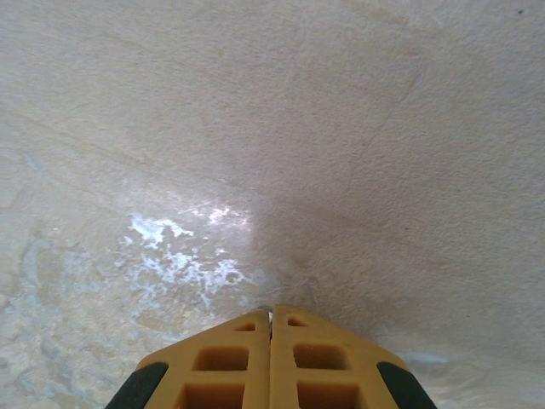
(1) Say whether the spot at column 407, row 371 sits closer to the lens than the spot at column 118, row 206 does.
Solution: Yes.
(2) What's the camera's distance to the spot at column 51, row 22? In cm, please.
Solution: About 8.7 cm.
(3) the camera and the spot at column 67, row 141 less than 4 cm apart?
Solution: No.
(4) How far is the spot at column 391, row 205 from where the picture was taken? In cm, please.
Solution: About 8.2 cm.
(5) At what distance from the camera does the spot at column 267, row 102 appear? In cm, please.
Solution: About 8.1 cm.
